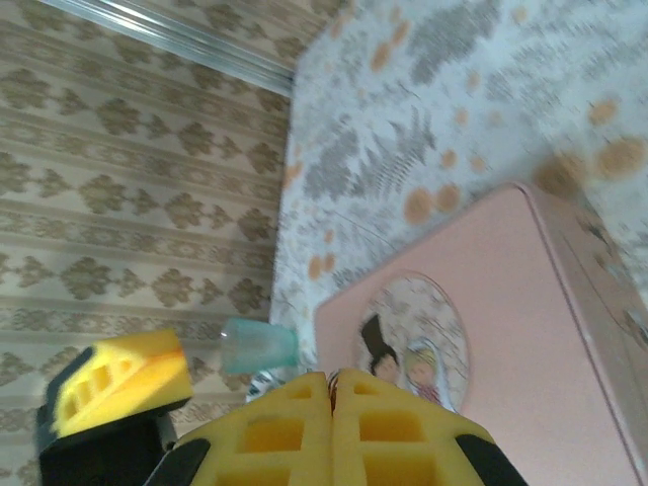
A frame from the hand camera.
Operator: I'd like the distance from the camera to the tin located at x=527, y=334. Answer in a sentence.
Robot: It's roughly 20.3 cm from the lens.
Operator: Tell me how far into the scene the point at x=592, y=329 sits, measured from the camera. Tell me briefly.
Robot: 18.1 cm or so.
Operator: Depth of the teal cup located at x=258, y=344 from the viewer? Answer in a sentence.
Robot: The depth is 55.0 cm.
Operator: What's the camera's distance to the point at x=194, y=243? Answer in a sentence.
Robot: It's roughly 72.7 cm from the lens.
Operator: Along the viewing direction, how far away is the point at x=505, y=162? Answer in a sentence.
Robot: Its depth is about 33.2 cm.
Operator: What's the z-distance of the point at x=479, y=298 from the camera? Answer in a sentence.
Robot: The point at x=479, y=298 sits about 23.2 cm away.
Operator: Estimate how far the tin located at x=527, y=334 lies from the point at x=479, y=298 in the physical scene. Tell me briefly.
Robot: Around 3.5 cm, point to point.
